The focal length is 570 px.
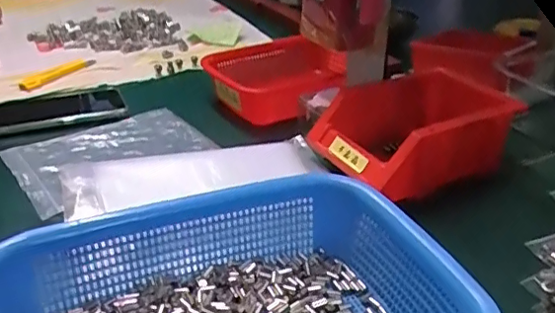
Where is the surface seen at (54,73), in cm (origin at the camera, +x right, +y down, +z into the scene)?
(-31.0, -11.5, 78.9)

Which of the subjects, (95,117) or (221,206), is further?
(95,117)

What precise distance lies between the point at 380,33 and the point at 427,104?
0.305 ft

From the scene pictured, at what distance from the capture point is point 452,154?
1.749 feet

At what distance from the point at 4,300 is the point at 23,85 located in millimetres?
450

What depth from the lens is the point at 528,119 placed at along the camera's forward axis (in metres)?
0.726

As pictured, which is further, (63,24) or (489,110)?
(63,24)

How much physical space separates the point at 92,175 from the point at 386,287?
28.7 cm

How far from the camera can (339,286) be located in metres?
0.431

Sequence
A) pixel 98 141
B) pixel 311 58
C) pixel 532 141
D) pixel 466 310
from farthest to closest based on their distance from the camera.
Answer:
pixel 311 58 > pixel 532 141 > pixel 98 141 > pixel 466 310

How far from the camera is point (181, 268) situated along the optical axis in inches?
16.87

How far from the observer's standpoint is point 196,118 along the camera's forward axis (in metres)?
0.746

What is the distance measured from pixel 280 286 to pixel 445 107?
0.293m

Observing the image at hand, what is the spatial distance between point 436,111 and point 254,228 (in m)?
0.276

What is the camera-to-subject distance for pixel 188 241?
0.422 meters

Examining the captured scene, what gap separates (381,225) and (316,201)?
5.6 centimetres

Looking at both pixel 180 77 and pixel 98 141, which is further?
pixel 180 77

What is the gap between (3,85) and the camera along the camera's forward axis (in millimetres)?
771

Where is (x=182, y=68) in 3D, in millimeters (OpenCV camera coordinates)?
(-141, -130, 839)

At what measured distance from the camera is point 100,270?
0.399 m

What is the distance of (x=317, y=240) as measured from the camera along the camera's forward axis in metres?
0.462

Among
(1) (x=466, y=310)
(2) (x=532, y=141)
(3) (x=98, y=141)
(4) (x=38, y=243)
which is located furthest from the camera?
(2) (x=532, y=141)

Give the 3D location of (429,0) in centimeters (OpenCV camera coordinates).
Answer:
(23.2, -23.9, 86.6)
